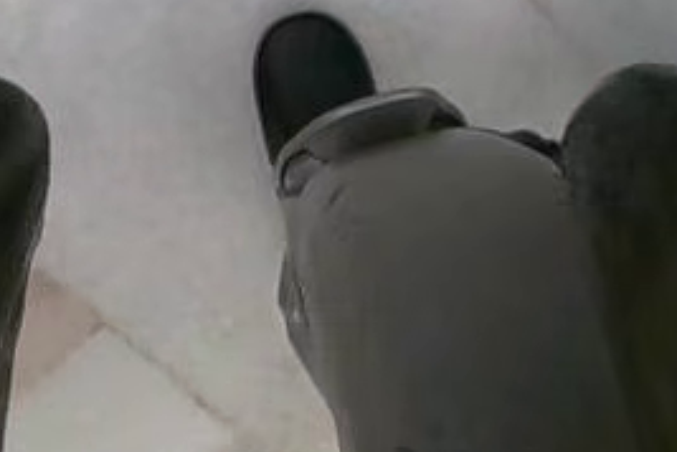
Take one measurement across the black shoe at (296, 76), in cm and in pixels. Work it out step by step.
Real size ≈ 6.6 cm
Edge pixels: (257, 103), (354, 38)
Size in pixels = √((354 - 257)² + (103 - 38)²) = 117 px
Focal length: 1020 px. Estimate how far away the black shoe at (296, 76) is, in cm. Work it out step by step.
Distance = focal length × real size / size in pixels = 1020 × 6.6 / 117 = 57.5 cm
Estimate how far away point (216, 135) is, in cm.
60.2
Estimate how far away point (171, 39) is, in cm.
59.6
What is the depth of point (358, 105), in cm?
25.9
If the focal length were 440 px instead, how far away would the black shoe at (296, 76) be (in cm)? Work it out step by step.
Distance = focal length × real size / size in pixels = 440 × 6.6 / 117 = 24.8 cm
